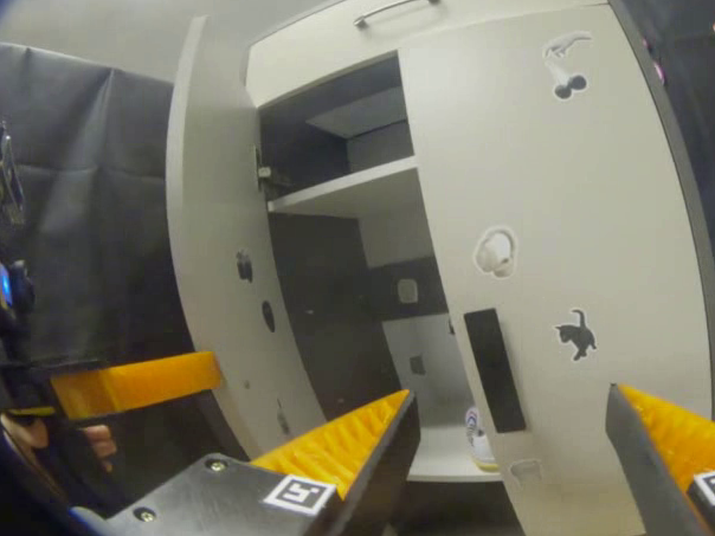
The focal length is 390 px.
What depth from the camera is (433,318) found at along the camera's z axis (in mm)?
693

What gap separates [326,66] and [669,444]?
1.742ft

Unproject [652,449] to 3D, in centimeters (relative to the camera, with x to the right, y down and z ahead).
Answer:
(8.0, 6.7, 7.7)

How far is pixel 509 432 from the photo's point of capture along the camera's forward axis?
0.337m

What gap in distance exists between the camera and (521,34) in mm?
300

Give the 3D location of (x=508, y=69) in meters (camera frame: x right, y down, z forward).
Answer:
(0.135, -0.228, 0.309)

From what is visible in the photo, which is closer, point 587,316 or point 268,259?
point 587,316

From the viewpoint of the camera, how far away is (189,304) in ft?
1.228

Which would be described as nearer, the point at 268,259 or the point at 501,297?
the point at 501,297

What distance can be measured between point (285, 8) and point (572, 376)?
5.083 ft

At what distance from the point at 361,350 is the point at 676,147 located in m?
0.580

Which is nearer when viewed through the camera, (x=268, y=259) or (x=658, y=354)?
(x=658, y=354)

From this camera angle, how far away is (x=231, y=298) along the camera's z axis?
428mm

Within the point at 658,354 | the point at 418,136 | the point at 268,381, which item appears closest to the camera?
the point at 658,354

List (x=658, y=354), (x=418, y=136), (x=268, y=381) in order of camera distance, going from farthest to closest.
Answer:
(x=268, y=381) > (x=418, y=136) > (x=658, y=354)

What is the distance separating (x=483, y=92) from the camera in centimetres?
32.4

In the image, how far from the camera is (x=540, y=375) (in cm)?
31.8

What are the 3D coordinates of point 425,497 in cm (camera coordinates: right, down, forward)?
(6.6, 43.3, 52.4)

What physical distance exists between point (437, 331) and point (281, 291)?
326mm

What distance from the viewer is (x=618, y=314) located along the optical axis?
0.278 metres

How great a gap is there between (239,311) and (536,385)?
334 mm

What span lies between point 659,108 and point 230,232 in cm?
49.5

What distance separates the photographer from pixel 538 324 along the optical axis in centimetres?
31.6
